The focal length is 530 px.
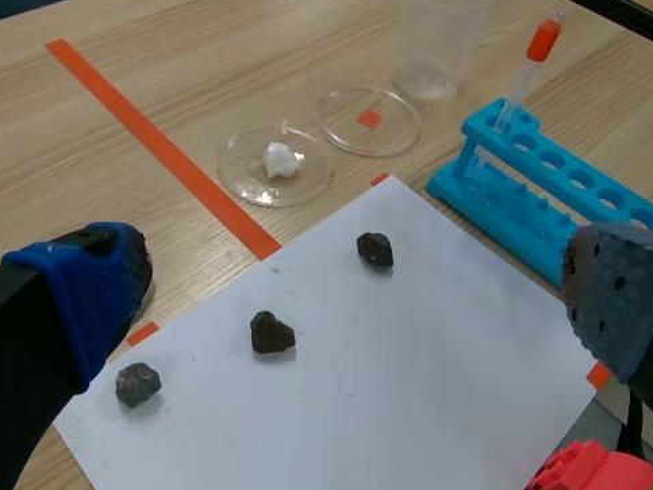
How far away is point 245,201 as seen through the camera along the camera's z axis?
1.314 feet

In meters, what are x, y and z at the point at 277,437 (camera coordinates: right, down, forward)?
(-0.027, 0.107, 0.293)

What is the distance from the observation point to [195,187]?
40.3 centimetres

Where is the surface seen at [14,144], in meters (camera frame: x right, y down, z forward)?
(-0.246, -0.080, 0.409)

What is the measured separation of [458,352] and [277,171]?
0.619 ft

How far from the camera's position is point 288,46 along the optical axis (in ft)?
1.758

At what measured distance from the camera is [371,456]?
0.961 feet

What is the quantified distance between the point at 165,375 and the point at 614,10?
77.2 centimetres

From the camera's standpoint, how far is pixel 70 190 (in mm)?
388

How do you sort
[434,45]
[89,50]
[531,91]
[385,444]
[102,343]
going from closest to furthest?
1. [102,343]
2. [385,444]
3. [434,45]
4. [89,50]
5. [531,91]

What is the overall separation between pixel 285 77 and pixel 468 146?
0.658 ft

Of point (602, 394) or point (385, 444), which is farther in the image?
point (602, 394)

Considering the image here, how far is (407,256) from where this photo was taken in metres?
0.385

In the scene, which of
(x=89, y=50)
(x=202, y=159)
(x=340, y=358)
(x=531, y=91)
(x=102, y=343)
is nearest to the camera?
(x=102, y=343)

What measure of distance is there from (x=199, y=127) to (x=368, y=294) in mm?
207

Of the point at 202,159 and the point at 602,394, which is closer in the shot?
the point at 602,394

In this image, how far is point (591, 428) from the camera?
0.319 m

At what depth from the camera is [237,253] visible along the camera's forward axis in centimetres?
36.9

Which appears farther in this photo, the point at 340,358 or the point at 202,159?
the point at 202,159

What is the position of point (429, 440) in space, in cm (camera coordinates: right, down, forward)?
(5.8, 11.2, 30.3)

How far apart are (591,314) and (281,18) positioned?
0.540 metres

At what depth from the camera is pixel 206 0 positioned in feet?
1.883

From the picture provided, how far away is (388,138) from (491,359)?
21.2cm
